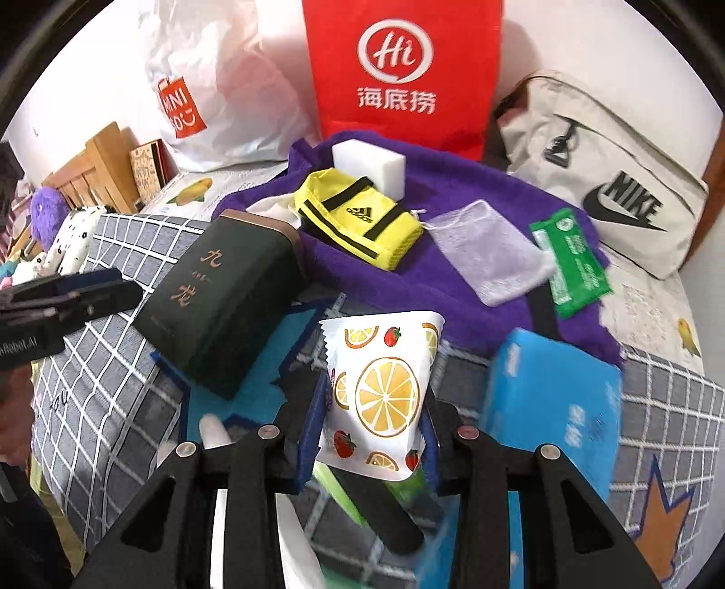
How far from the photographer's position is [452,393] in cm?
17.8

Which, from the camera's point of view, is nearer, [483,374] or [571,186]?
[483,374]

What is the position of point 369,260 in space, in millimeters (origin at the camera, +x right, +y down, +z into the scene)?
(1, -36, 211)

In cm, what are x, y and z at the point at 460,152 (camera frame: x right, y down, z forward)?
(11.4, -19.4, 29.4)

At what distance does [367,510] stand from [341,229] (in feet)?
0.652

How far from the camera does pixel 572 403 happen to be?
0.363 ft

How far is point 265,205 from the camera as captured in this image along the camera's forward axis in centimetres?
21.5

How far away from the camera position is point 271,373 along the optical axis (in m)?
0.187

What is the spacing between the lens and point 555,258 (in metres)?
0.223

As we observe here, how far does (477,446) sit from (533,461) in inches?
0.80

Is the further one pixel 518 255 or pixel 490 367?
pixel 518 255

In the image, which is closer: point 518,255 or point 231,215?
point 231,215

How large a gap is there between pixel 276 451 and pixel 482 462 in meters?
0.059

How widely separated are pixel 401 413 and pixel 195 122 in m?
0.405

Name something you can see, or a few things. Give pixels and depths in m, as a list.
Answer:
- purple towel (453,281): 0.220 m
- dark box (217,308): 0.146 m
- fruit-print packet (385,394): 0.095 m

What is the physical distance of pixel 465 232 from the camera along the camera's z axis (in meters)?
0.243

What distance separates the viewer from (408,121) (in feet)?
0.931

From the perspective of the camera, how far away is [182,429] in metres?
0.161
